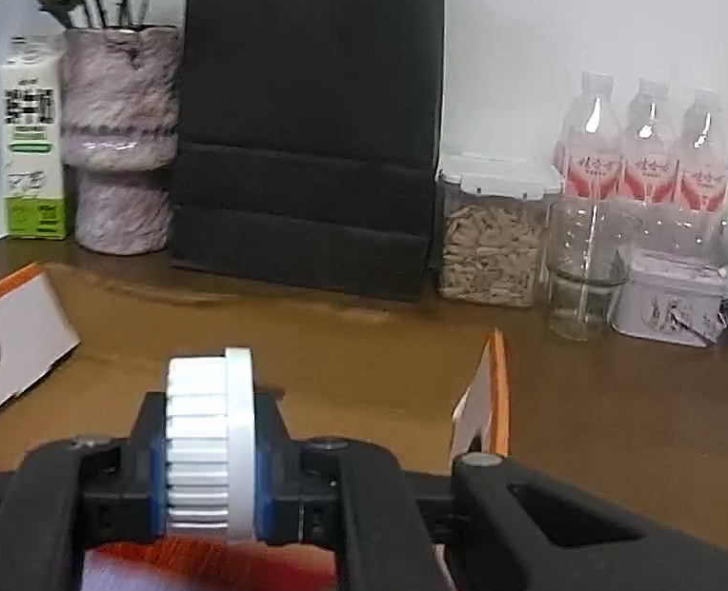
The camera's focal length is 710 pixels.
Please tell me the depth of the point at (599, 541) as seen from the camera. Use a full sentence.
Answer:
The z-distance from the camera to the point at (599, 541) is 8.1 cm.
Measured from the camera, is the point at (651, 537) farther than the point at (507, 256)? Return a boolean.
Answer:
false
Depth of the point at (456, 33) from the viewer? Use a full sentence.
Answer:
In this image, the depth of the point at (456, 33) is roughly 70.2 cm.
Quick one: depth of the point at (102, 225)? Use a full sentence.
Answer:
The estimated depth of the point at (102, 225) from the camera is 71.8 cm.
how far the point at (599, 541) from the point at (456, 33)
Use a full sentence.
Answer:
As the crow flies, the point at (599, 541) to the point at (456, 33) is 69.2 cm.
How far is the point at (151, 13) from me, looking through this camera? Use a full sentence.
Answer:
The camera depth at the point at (151, 13) is 73.6 cm.
